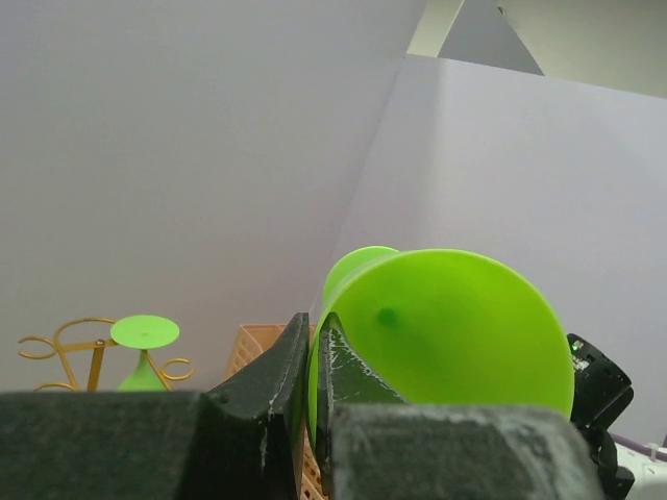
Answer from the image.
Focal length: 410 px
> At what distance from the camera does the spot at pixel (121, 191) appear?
The spot at pixel (121, 191) has a depth from the camera of 64.3 centimetres.
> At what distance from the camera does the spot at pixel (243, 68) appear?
The spot at pixel (243, 68) has a depth from the camera of 70.7 centimetres.
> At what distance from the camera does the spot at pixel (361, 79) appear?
The spot at pixel (361, 79) has a depth from the camera of 92.9 centimetres.
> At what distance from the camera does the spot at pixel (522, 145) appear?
The spot at pixel (522, 145) has a depth from the camera of 83.9 centimetres.
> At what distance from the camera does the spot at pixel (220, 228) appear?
The spot at pixel (220, 228) has a depth from the camera of 81.4 centimetres.
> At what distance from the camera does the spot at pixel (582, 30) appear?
The spot at pixel (582, 30) has a depth from the camera of 188.4 centimetres.
